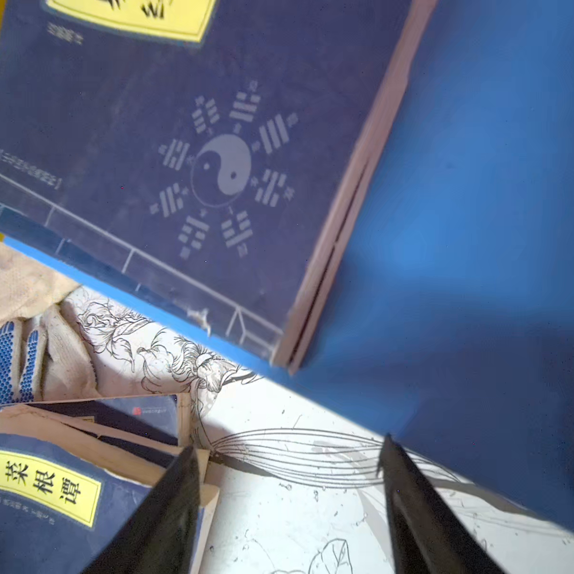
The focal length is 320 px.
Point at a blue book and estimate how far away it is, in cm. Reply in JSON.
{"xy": [46, 507], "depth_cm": 23.4}
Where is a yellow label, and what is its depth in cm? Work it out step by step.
Location: (17, 473)
Endpoints: (32, 500), (48, 461)
Size in the image = sqrt((48 - 32)^2 + (500 - 461)^2) = 42 px
Real size: about 3.0 cm
Distance = focal length * real size / size in the image = 320 * 3.0 / 42 = 22.9 cm
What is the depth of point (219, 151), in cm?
11.0
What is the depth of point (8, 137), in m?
0.144
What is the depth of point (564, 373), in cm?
9.7
